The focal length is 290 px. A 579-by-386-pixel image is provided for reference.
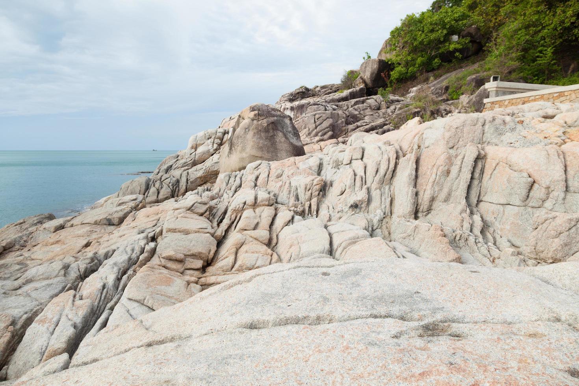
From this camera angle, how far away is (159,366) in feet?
14.4

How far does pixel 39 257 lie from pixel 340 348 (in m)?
14.3

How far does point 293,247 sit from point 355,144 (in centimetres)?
839

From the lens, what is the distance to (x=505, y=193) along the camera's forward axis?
38.9 feet

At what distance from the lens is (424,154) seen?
45.0 feet

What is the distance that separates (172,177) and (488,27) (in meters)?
45.2

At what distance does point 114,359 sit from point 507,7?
1704 inches

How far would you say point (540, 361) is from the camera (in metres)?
3.72

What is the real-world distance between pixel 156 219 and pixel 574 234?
56.7 ft

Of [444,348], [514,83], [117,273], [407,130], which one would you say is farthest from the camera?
[514,83]

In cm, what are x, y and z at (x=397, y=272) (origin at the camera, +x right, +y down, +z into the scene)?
(251, 186, 687)

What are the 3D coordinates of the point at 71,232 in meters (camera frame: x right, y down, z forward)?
(-11.07, 2.03, 14.98)

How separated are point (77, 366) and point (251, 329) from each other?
321cm

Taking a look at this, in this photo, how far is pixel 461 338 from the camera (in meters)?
4.48

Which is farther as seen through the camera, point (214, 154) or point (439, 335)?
point (214, 154)

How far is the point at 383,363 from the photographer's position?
3.84m

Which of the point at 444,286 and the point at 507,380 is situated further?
the point at 444,286

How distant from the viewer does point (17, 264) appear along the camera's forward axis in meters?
12.0

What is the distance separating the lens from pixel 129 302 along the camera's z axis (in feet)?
28.2

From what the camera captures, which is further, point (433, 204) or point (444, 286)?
point (433, 204)

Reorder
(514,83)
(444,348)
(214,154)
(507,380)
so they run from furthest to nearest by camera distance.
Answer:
1. (214,154)
2. (514,83)
3. (444,348)
4. (507,380)

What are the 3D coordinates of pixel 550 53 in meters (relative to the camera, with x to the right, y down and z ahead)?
(22.41, -12.01, 25.36)

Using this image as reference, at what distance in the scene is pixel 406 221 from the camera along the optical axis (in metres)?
12.6
